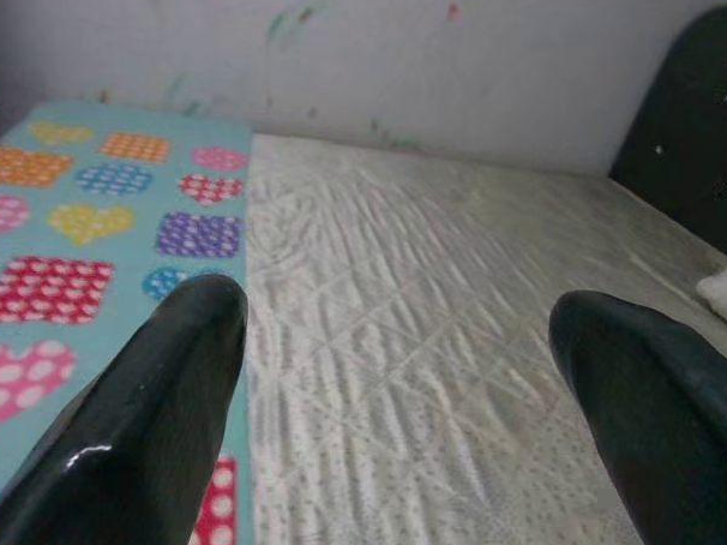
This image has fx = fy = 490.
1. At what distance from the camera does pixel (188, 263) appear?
77.3 centimetres
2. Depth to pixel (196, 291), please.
8.8 centimetres
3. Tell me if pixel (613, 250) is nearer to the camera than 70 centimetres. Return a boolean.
false
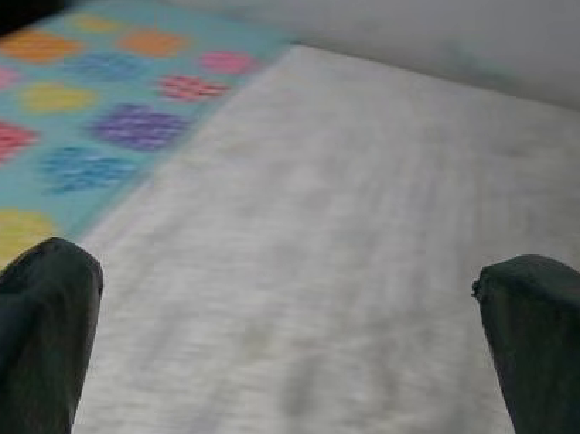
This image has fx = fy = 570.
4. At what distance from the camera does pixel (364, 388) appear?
55.8 centimetres
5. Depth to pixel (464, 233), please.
81.5 centimetres
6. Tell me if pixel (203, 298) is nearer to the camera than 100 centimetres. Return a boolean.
true
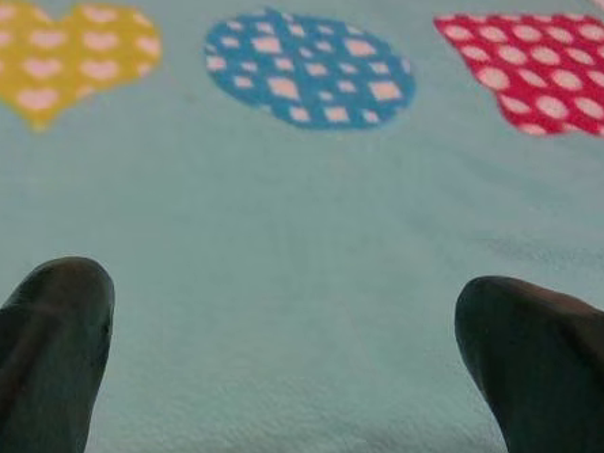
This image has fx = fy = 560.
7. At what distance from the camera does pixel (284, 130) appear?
30.7 centimetres
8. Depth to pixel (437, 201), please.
29.1 centimetres
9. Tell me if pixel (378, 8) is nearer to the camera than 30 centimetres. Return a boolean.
false
